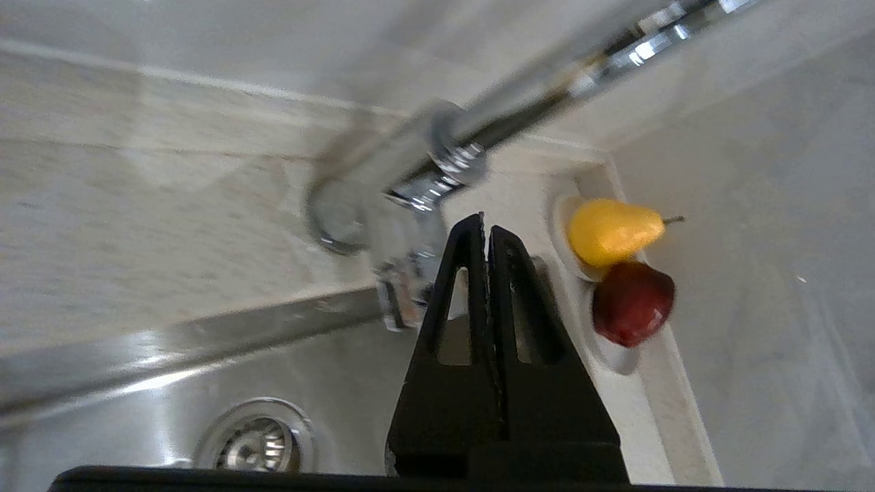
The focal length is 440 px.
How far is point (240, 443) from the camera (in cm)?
40.0
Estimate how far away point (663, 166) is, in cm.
50.2
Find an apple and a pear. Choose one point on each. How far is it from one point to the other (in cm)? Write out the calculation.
Apple: at (632, 303), depth ≈ 44.0 cm
Pear: at (612, 231), depth ≈ 46.1 cm
Gap across the image ≈ 7.4 cm
Depth gap = 46.1 - 44.0 = 2.1 cm
Total distance = √(gap across the image² + depth gap²) = √(7.4² + 2.1²) = 7.7 cm
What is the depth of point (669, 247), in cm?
50.7
